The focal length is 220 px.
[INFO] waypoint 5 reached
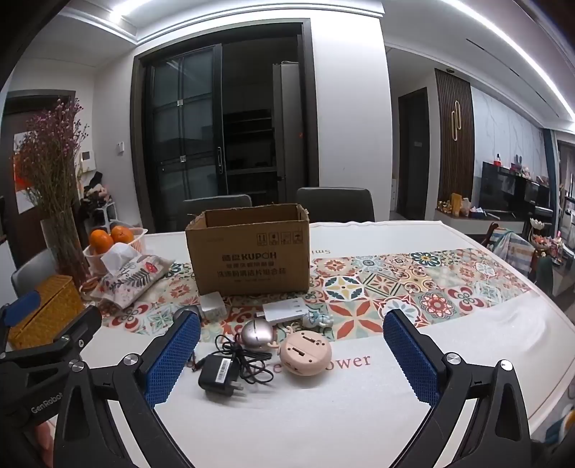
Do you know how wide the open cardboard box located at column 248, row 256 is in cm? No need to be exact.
23
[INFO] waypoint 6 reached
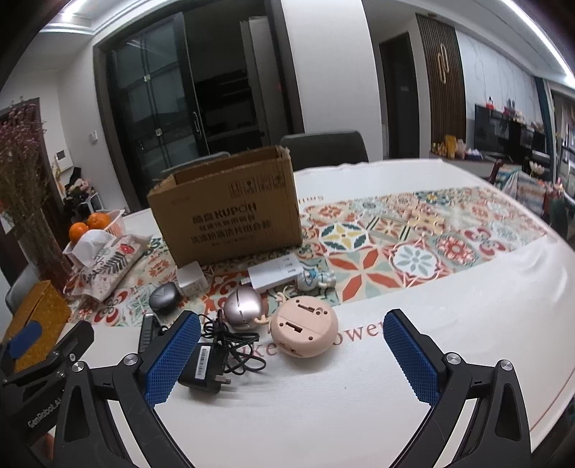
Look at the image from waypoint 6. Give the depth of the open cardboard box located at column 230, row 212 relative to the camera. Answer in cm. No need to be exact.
32
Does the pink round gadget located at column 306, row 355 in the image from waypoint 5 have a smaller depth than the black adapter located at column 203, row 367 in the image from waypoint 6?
Nope.
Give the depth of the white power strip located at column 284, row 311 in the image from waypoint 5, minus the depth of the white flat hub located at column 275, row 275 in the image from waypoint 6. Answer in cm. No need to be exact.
7
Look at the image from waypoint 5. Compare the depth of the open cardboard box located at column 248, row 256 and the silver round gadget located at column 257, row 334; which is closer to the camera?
silver round gadget
